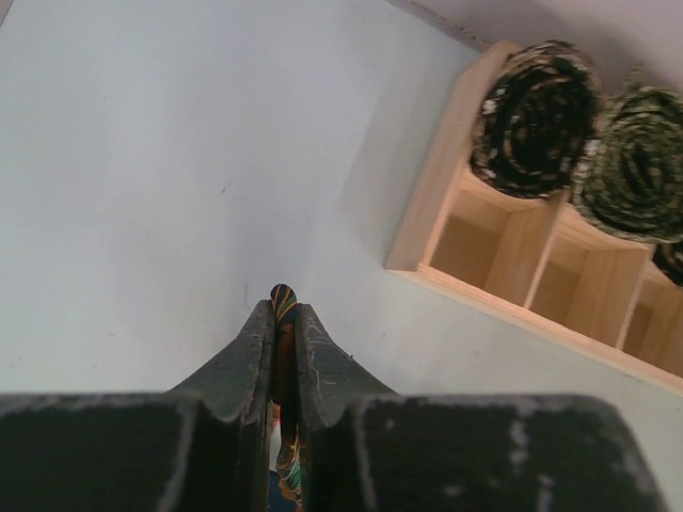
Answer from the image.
forward distance from the jaw tips along the tool axis to the tight roll near 543,104 (centimetres): 15
left or right from the fingertips to the small roll near 647,181: right
the tight roll near 543,104 left or right of hand: right
